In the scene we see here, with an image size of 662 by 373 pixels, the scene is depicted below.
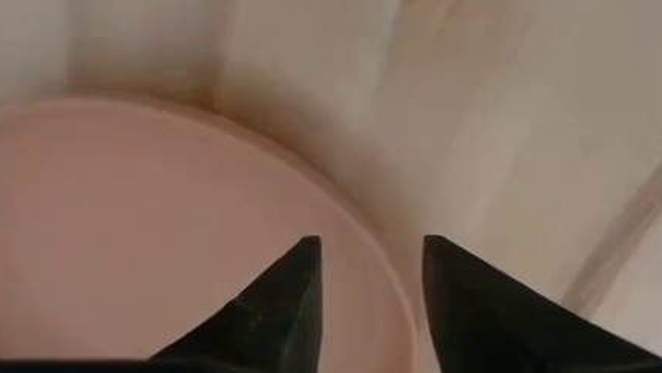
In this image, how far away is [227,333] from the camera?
0.065m

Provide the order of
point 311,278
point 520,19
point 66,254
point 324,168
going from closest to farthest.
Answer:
point 311,278
point 520,19
point 324,168
point 66,254

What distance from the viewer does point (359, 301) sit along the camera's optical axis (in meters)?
0.170

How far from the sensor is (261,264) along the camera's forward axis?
6.71 inches

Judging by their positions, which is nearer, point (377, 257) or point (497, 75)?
point (497, 75)

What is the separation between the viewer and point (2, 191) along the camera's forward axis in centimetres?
16.7

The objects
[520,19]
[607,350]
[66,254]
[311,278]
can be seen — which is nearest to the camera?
[607,350]

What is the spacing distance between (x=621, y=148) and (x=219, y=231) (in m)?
0.122

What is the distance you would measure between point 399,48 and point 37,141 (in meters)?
0.114

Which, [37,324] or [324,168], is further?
[37,324]

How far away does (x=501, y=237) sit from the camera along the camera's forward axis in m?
0.155

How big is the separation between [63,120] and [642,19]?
158 mm

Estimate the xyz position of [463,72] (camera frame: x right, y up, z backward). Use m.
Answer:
(0.035, 0.030, -0.131)

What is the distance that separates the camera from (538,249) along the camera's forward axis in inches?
6.11

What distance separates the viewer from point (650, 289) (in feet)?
0.515

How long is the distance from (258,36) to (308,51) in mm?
14

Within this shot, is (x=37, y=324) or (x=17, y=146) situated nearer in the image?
(x=17, y=146)

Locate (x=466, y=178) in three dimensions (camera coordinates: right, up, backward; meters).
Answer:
(0.040, 0.002, -0.146)

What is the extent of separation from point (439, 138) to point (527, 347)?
8.5 cm

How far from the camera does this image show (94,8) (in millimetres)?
136

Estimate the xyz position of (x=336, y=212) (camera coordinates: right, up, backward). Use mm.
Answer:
(2, -8, -150)

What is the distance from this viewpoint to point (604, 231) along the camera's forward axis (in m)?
0.149

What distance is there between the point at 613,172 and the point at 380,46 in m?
0.074
